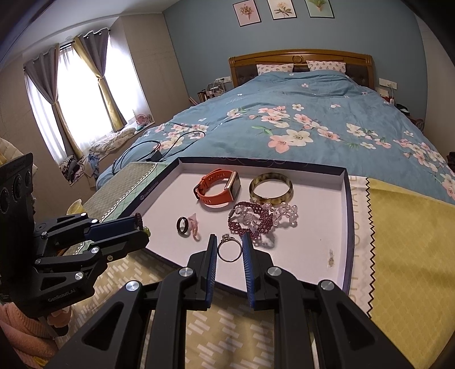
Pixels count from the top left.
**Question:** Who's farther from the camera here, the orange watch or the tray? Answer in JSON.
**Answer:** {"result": "orange watch"}

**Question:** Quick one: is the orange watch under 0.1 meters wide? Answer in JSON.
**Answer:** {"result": true}

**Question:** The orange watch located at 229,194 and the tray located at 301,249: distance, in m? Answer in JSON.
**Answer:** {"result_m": 0.115}

